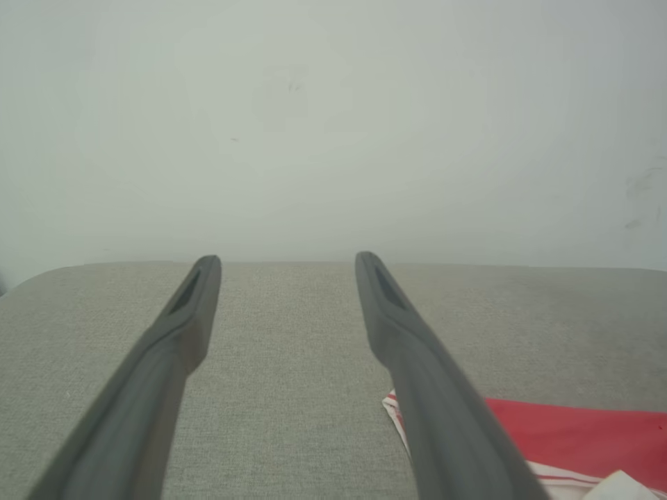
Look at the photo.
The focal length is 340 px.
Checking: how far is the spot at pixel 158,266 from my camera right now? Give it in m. It's 0.503 meters away.
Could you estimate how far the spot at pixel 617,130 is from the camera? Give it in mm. 685 millimeters from the camera.
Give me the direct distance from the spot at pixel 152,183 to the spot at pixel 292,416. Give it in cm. Just about 54.0 centimeters.
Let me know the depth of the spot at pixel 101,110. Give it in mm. It's roughly 558 millimeters from the lens.
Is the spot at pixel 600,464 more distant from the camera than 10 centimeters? Yes.
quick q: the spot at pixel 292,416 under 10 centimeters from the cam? No.
